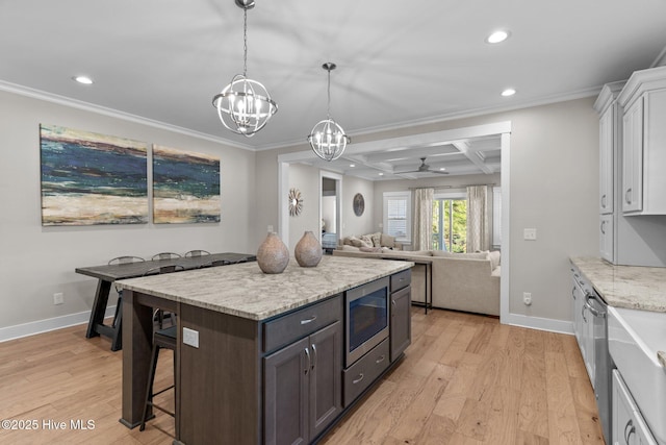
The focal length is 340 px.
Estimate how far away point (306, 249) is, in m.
2.685
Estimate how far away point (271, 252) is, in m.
2.385
